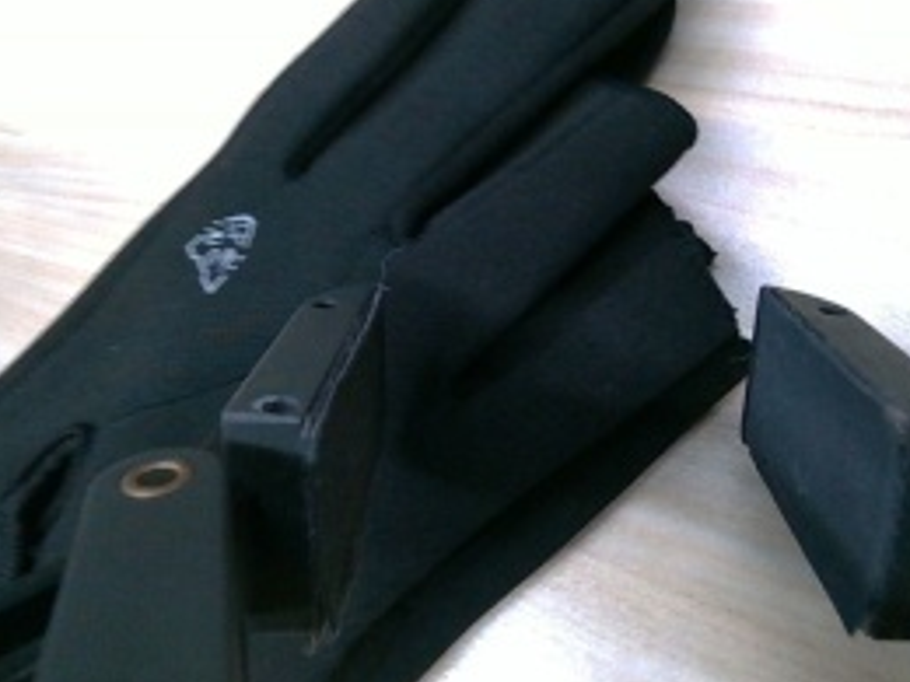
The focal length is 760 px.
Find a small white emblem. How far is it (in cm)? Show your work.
Pixel: (218, 253)
Edge pixels: (198, 270), (250, 218)
Size in pixels = √((250 − 198)² + (270 − 218)²) = 74 px
Actual size ≈ 1.4 cm
Depth = focal length × actual size / size in pixels = 760 × 1.4 / 74 = 14.4 cm
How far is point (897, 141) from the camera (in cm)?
12.6
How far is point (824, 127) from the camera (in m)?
0.13
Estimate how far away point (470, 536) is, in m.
0.10
